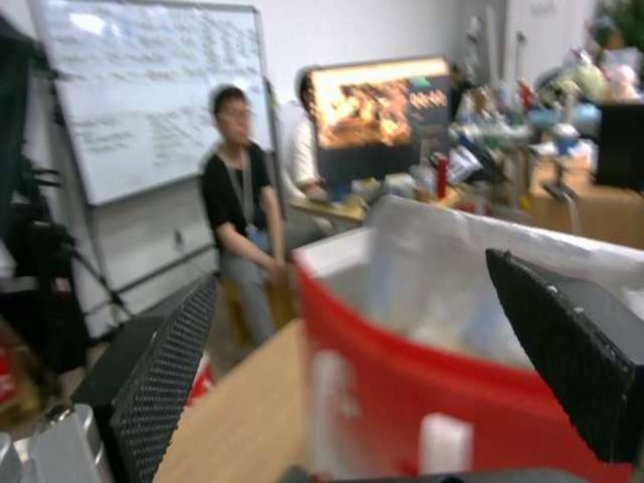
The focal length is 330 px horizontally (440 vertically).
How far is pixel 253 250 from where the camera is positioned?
1.747m

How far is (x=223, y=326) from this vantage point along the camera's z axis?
2.255 metres

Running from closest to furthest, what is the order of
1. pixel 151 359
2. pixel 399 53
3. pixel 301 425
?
pixel 151 359, pixel 301 425, pixel 399 53

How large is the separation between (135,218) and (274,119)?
4.171ft

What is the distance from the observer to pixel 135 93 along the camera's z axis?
2.053 meters

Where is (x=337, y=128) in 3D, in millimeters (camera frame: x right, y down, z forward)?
(67, -355, 1326)

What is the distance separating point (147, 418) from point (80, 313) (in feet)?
7.821

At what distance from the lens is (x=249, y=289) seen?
1707 millimetres

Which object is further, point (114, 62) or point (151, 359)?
point (114, 62)

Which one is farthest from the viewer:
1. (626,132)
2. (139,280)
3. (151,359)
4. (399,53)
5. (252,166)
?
(399,53)

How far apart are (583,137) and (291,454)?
2200mm

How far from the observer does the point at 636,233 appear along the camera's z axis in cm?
111.7

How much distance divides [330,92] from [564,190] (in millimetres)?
933

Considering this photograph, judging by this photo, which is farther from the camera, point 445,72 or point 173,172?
point 173,172

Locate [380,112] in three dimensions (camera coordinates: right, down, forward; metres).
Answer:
(0.248, -0.409, 1.342)

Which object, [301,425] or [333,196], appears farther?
[333,196]

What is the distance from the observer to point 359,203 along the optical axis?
1497 mm

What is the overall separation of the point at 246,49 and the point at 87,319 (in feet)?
6.096

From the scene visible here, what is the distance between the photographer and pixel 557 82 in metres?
2.051

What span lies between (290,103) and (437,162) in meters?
1.869

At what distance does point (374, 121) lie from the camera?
1348mm

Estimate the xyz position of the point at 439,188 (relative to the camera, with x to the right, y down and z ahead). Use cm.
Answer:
(51.6, -18.4, 141.0)

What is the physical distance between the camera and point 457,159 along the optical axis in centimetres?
155.3
